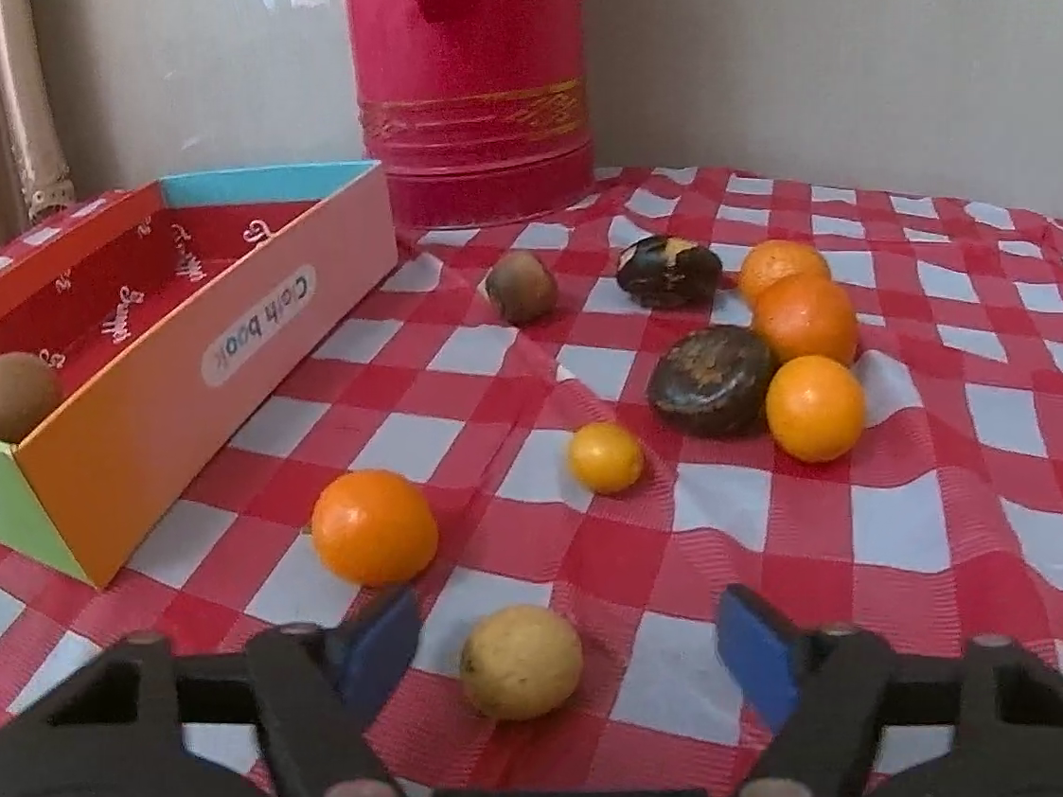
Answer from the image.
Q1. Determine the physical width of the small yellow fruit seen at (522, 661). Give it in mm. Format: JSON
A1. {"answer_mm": 28}

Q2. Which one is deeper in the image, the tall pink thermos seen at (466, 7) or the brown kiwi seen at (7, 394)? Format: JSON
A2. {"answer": "tall pink thermos"}

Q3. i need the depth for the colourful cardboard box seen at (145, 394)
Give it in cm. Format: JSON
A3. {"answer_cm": 19.3}

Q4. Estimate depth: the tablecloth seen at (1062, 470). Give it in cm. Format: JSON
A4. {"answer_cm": 20.2}

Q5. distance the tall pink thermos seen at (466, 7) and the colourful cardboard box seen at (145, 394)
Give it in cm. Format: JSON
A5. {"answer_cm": 25.5}

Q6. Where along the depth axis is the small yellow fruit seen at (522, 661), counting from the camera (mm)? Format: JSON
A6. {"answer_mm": 143}

